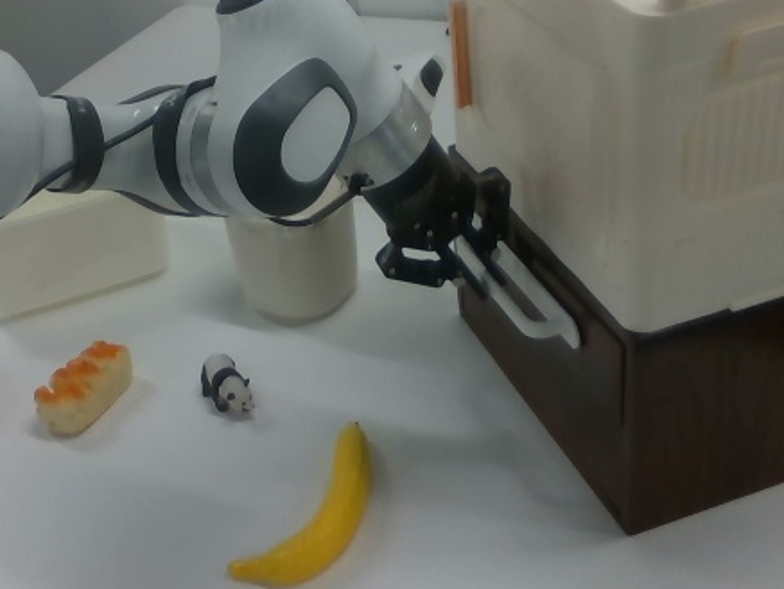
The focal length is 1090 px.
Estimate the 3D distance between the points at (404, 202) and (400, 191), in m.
0.01
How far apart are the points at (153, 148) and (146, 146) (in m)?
0.008
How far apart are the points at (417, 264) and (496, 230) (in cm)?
7.3
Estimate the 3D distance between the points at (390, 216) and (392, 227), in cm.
1.8
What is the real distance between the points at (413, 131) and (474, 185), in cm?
10.0
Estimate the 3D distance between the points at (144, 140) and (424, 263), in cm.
28.4
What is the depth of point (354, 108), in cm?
77.0
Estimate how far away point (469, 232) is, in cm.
90.9
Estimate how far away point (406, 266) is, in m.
0.92
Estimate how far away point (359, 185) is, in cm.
84.0
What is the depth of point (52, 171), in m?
0.74
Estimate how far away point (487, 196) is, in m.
0.91
